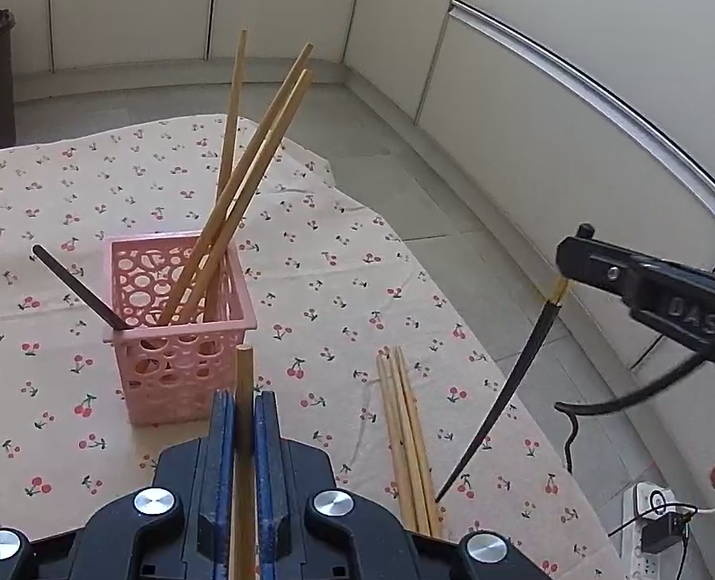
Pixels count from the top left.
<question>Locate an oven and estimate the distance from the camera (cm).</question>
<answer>no oven in view</answer>
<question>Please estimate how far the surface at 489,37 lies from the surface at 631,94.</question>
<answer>33.8 centimeters</answer>
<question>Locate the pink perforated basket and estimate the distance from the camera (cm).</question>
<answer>180,345, 24.1 centimeters</answer>
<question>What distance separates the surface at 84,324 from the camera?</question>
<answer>32.7 centimeters</answer>
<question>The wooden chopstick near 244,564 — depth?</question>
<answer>11.9 centimeters</answer>
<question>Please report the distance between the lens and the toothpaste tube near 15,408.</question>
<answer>can't see any toothpaste tube</answer>
